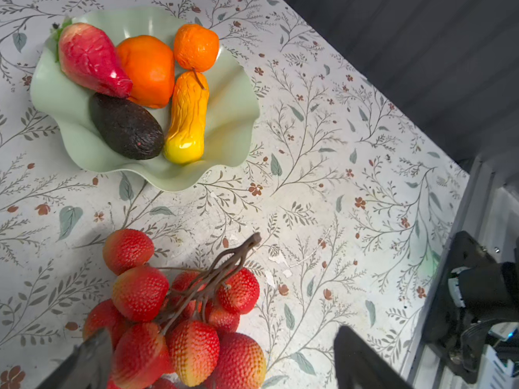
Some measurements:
<question>If you stood in front of the camera looking at it, would the orange seen at [145, 54] be on your right?</question>
<answer>yes</answer>
<question>When handing tools across in bottom-to-top image order, which of the orange seen at [145, 54] or the wrinkled yellow-orange gourd passes over first?</question>
<answer>the wrinkled yellow-orange gourd</answer>
<question>If you covered the left half of this photo with your hand, would most of the avocado still be visible?</question>
<answer>no</answer>
<question>Suppose a robot drags the avocado a little to the left. Relative to the image, is that away from the centre or toward the centre?</question>
<answer>away from the centre</answer>
